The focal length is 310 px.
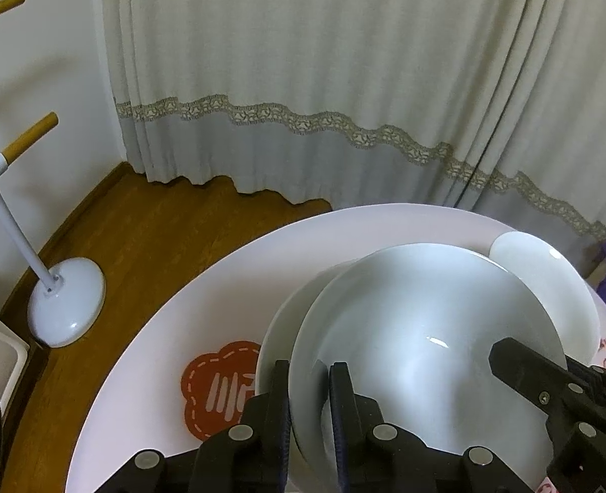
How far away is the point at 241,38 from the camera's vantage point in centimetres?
83.6

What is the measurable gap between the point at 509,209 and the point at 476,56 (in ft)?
1.868

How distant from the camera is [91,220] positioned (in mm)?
1179

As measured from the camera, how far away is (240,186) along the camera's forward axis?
1.291 metres

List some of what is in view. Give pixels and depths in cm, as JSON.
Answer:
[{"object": "worktop", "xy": [146, 384], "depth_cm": 17.5}]

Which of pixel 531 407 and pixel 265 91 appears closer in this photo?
pixel 531 407

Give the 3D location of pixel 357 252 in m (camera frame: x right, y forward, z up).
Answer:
(0.047, 0.268, -0.005)

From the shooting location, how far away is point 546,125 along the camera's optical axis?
28.23 inches

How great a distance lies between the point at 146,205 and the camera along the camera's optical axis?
4.152 ft

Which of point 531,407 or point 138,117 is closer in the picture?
point 531,407

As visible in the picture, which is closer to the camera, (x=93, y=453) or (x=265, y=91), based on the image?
(x=93, y=453)

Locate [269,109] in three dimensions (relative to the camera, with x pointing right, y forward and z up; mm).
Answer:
(-113, 1013, 478)

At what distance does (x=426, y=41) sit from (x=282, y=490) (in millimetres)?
984

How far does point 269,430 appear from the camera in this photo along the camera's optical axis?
7.7 cm

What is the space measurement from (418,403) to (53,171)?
1.421 meters

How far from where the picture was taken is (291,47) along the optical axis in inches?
32.77

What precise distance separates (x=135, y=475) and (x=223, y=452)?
2.4cm

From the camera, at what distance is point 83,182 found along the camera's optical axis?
115.0 cm
